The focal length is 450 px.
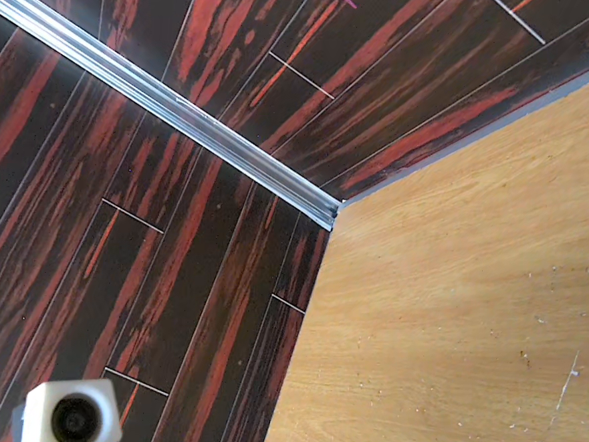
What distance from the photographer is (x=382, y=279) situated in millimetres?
627

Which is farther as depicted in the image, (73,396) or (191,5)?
(191,5)

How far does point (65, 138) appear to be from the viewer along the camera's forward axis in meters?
0.708

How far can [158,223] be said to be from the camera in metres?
0.751

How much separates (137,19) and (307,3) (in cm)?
26.7

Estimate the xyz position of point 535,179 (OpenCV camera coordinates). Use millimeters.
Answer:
(240, -35, 490)

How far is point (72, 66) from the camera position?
745 mm

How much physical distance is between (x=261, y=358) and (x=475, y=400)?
0.448 meters

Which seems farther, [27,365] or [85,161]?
[85,161]

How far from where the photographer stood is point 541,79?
554 mm

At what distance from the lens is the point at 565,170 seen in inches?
18.25

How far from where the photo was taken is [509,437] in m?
0.365

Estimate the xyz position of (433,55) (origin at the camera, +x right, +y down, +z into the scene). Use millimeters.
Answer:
(155, -173, 564)

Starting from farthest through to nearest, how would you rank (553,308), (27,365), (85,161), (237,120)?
(237,120) → (85,161) → (27,365) → (553,308)

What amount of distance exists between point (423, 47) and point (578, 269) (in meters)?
0.289

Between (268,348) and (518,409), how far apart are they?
1.613 feet

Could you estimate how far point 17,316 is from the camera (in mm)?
608

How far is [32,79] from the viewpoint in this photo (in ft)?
2.317

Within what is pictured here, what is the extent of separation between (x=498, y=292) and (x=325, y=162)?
0.422 metres

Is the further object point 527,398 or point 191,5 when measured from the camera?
point 191,5

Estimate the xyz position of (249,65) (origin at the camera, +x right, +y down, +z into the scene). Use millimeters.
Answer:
(-67, -201, 666)

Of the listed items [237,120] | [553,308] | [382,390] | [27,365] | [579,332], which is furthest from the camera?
[237,120]

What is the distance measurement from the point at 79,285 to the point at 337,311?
401mm
